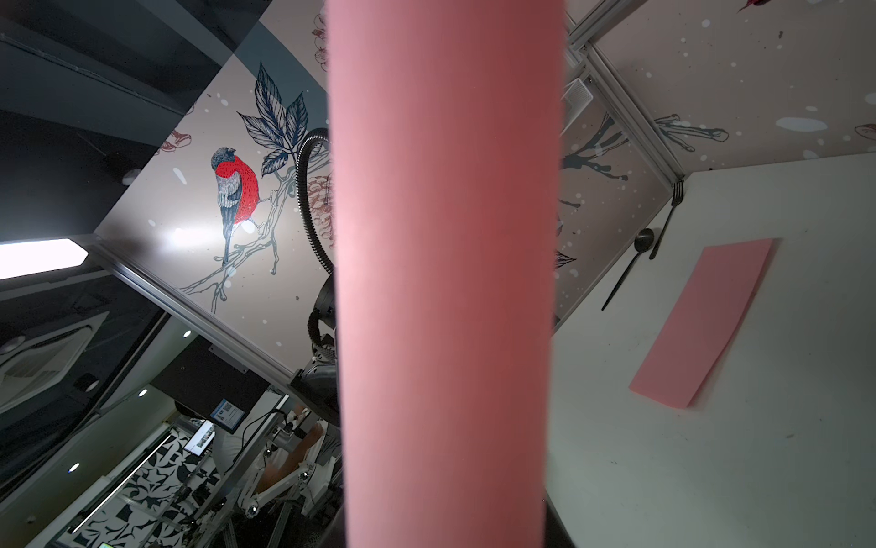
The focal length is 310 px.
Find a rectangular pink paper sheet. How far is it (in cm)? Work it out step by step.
Pixel: (710, 307)
Endpoints: (658, 401), (745, 242)
Size in the image = sqrt((745 - 658)**2 + (401 - 242)**2) = 181 px
True size ~ 30.1 cm
Distance = focal length * true size / size in the image = 310 * 30.1 / 181 = 51.6 cm
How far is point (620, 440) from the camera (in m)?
0.482
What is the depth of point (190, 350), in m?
0.803
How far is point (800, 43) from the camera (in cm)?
46.7
